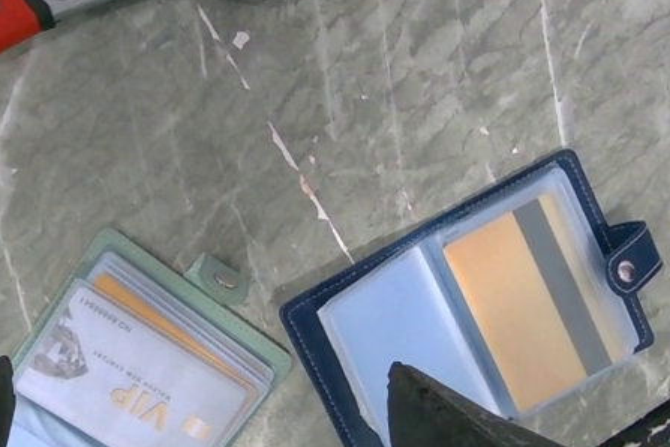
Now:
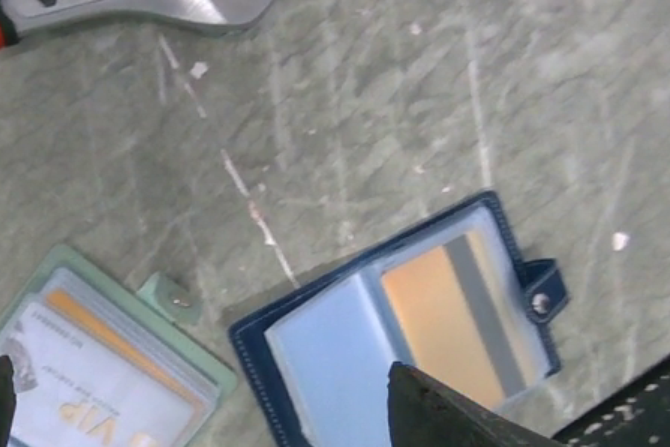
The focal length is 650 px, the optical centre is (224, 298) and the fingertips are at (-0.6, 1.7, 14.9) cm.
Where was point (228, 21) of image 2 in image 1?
out of view
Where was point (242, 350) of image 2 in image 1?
[294, 330]
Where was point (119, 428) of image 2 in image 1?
[171, 412]
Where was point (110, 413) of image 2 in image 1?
[161, 397]
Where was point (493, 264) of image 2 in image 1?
[571, 230]
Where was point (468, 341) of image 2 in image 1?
[542, 314]
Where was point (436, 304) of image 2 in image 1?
[504, 276]
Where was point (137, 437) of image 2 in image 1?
[189, 421]
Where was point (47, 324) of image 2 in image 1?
[95, 310]
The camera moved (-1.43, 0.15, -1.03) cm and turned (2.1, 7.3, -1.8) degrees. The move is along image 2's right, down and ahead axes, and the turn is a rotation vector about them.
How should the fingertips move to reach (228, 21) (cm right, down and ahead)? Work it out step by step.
In image 1: out of view, so can't triangulate
Depth ≈ 28.3 cm
Right of the camera = (x − centre x) × depth / focal length = (228 − 224) × 28.3 / 650 = 0.2 cm
Down from the camera = (y − centre y) × depth / focal length = (21 − 298) × 28.3 / 650 = -12.1 cm
From the fingertips = (right, down, depth) − fingertips = (0.2, -12.1, 28.3) − (-0.6, 1.7, 14.9) = (0.8, -13.8, 13.4) cm
If I closed now, would that point be between the fingertips? no
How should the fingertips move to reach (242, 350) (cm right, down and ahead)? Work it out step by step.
In image 1: (294, 330)
Lens distortion: small
With the camera's turn undone = (294, 330) rotated by (-2.1, -7.3, 1.8) degrees = (210, 355)
Disparity in x = 210 − 242 = -32 px
Pixels from centre = 210 − 224 = -14 px
Depth = (focal length × move right − pixels from centre × move ahead) / disparity = (650 × (-1.43) − (-14) × (-1.03)) / (-32) = (-929.5 − 14.42) / (-32) = -943.92 / (-32) = 29.5 cm
Right of the camera = (x − centre x) × depth / focal length = (242 − 224) × 29.5 / 650 = 0.8 cm
Down from the camera = (y − centre y) × depth / focal length = (350 − 298) × 29.5 / 650 = 2.4 cm
From the fingertips = (right, down, depth) − fingertips = (0.8, 2.4, 29.5) − (-0.6, 1.7, 14.9) = (1.4, 0.7, 14.6) cm
If I closed now, would that point be between the fingertips? no
